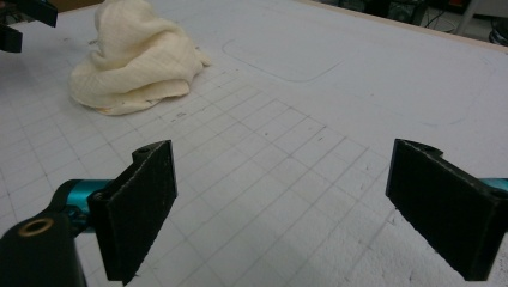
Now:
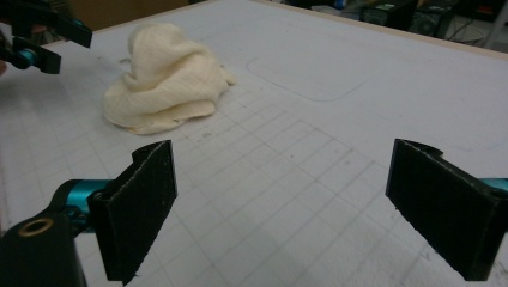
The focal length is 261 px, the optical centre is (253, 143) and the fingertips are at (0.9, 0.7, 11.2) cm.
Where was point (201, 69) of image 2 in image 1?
[174, 48]
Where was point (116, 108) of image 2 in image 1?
[84, 87]
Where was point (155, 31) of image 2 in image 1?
[123, 6]
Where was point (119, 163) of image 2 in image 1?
[88, 144]
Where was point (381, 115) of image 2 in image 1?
[354, 94]
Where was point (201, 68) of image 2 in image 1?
[174, 47]
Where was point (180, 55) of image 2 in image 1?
[151, 32]
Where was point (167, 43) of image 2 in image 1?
[136, 19]
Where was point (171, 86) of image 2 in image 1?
[142, 64]
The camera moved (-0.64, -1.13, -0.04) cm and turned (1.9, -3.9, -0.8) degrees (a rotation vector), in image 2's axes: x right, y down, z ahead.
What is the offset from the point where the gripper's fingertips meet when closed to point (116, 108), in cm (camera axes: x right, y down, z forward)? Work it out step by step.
Same point in image 1: (84, 87)
Lens distortion: small
Corrected for the turn = (84, 87) rotated by (-1.9, 3.9, 0.8) degrees = (110, 96)
Parallax in y = 96 - 108 = -12 px
Pixels from centre = 96 - 143 = -47 px
Depth = (focal length · move down - pixels from centre · move ahead) / parallax = (261 · (-1.13) - (-47) · (-0.04)) / (-12) = (-294.93 - 1.88) / (-12) = -296.81 / (-12) = 24.7 cm
Right of the camera = (x - centre x) · depth / focal length = (116 - 253) · 24.7 / 261 = -13.0 cm
Down from the camera = (y - centre y) · depth / focal length = (108 - 143) · 24.7 / 261 = -3.3 cm
From the fingertips = (right, down, depth) - fingertips = (-13.0, -3.3, 24.7) - (0.9, 0.7, 11.2) = (-13.9, -4.0, 13.5) cm
Between the fingers? no
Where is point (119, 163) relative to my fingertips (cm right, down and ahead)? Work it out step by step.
Same point in image 1: (88, 144)
Lens distortion: small
Corrected for the turn = (88, 144) rotated by (-1.9, 3.9, 0.8) degrees = (112, 150)
Parallax in y = 150 - 163 = -13 px
Pixels from centre = 150 - 143 = 7 px
Depth = (focal length · move down - pixels from centre · move ahead) / parallax = (261 · (-1.13) - 7 · (-0.04)) / (-13) = (-294.93 - (-0.28)) / (-13) = -294.65 / (-13) = 22.7 cm
Right of the camera ≈ -11.8 cm
Down from the camera ≈ 1.8 cm
From the fingertips = (right, down, depth) - fingertips = (-11.8, 1.8, 22.7) - (0.9, 0.7, 11.2) = (-12.7, 1.1, 11.5) cm
Between the fingers? no
